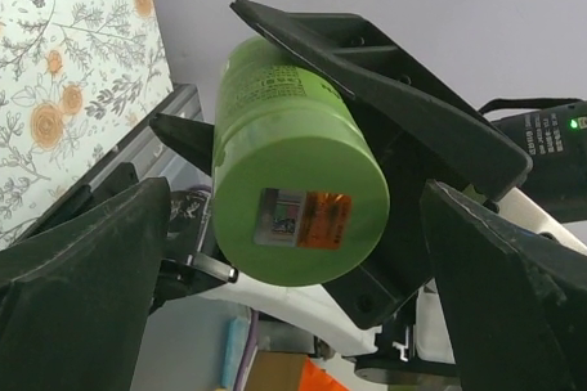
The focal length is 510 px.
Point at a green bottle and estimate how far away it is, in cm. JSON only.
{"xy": [300, 187], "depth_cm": 13.4}
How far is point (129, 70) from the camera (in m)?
0.556
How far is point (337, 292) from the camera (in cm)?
21.0
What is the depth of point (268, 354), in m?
2.397
